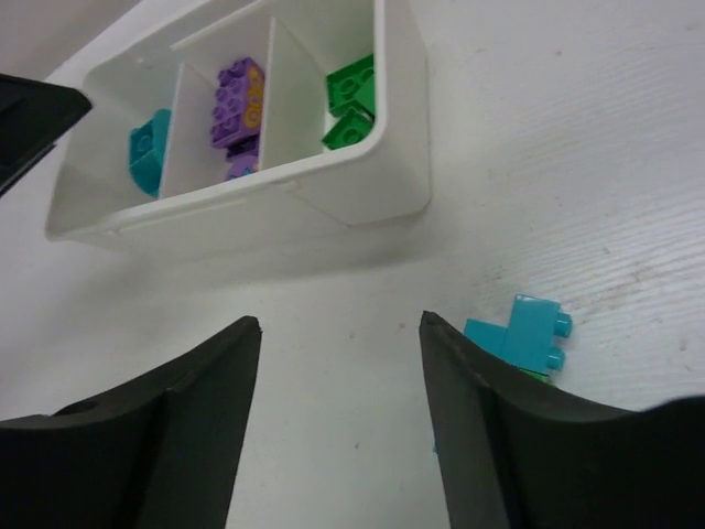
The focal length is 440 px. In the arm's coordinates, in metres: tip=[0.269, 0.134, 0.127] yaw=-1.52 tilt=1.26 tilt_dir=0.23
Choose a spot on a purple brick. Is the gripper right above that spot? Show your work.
Purple brick: at (240, 90)
Spot straight below the gripper: (445, 359)
Gap right in the image ≈ -0.113 m
Gap up in the image ≈ 0.187 m
Image right, in the arm's axes = (cos(yaw), sin(yaw)) = (cos(-1.52), sin(-1.52)) = (0.051, -0.999)
Image up, in the arm's axes = (-sin(yaw), cos(yaw)) = (0.999, 0.051)
Move = gap right × image right + gap up × image up = -0.113 × (0.051, -0.999) + 0.187 × (0.999, 0.051) = (0.181, 0.122) m
Goal = tip + move = (0.269, 0.134) + (0.181, 0.122) = (0.450, 0.256) m
Length of the move = √(0.181² + 0.122²) = 0.218 m
Lined up (within 0.02 m)? 0.218 ≥ 0.02, so no
